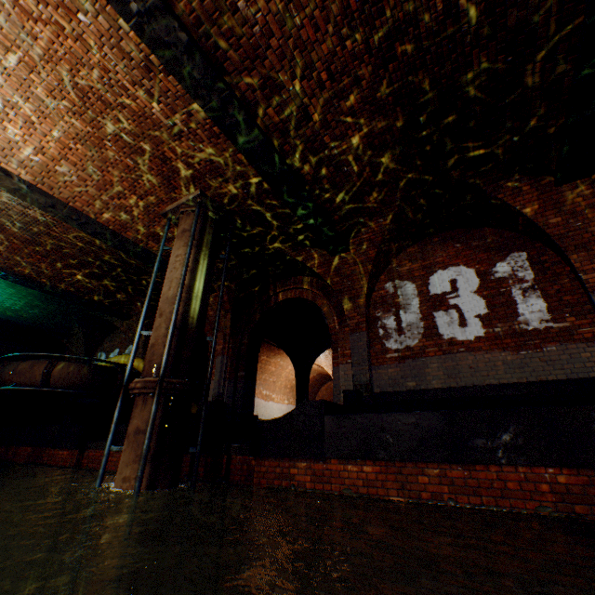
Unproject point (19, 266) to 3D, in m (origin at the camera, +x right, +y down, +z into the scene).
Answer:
(-8.99, -1.01, 9.60)

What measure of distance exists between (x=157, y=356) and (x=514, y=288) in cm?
772

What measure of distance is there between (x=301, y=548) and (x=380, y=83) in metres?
7.67

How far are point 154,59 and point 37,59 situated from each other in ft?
6.48

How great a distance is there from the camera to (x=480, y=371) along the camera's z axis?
6.42 meters

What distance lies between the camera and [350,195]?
6.76 m

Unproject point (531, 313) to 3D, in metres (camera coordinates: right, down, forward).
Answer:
(4.99, 0.35, 6.35)

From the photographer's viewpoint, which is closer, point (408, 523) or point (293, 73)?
point (408, 523)

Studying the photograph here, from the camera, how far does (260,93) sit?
4.75 meters

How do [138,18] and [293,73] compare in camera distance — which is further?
[293,73]

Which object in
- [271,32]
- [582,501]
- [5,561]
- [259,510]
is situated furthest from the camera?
[5,561]

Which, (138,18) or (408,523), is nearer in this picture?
(138,18)

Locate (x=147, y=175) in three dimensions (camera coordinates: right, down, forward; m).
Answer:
(-3.31, -2.70, 6.56)

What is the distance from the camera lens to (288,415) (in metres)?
5.80

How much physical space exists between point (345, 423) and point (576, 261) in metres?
5.73

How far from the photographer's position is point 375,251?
7.93 m

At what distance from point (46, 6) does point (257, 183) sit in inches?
148

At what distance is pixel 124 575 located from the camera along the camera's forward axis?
13.9ft

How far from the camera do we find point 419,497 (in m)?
4.29

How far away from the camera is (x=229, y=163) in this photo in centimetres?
598

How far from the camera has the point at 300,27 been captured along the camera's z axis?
4.15 meters

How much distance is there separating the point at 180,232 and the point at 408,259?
19.8ft

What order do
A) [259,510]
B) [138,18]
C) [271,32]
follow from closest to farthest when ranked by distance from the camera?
[138,18]
[271,32]
[259,510]
